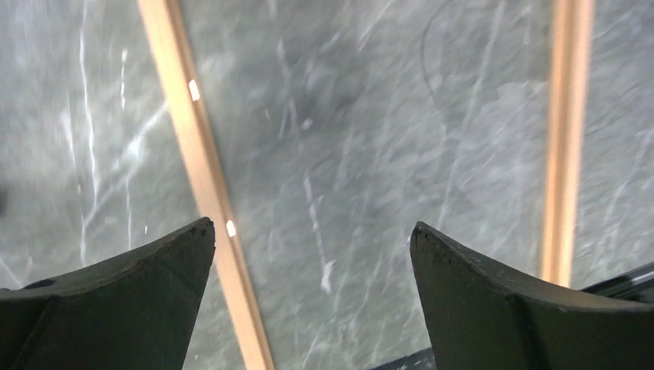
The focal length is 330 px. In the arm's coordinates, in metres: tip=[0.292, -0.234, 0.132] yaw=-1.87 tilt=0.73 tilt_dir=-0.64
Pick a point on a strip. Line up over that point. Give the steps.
Strip: pixel (184, 125)
Spot straight below the gripper: (275, 178)
Error right in the picture ~ -0.062 m
Error up in the picture ~ 0.042 m
Picture right, in the arm's axes = (cos(yaw), sin(yaw)) = (cos(-1.87), sin(-1.87)) = (-0.295, -0.956)
Picture up, in the arm's axes = (-sin(yaw), cos(yaw)) = (0.956, -0.295)
Move = error right * picture right + error up * picture up = -0.062 * (-0.295, -0.956) + 0.042 * (0.956, -0.295) = (0.058, 0.047) m
Goal = tip + move = (0.292, -0.234) + (0.058, 0.047) = (0.350, -0.187) m
Length of the move = sqrt(0.058**2 + 0.047**2) = 0.075 m
Lined up before moving (within 0.02 m)? 0.075 >= 0.02, so no
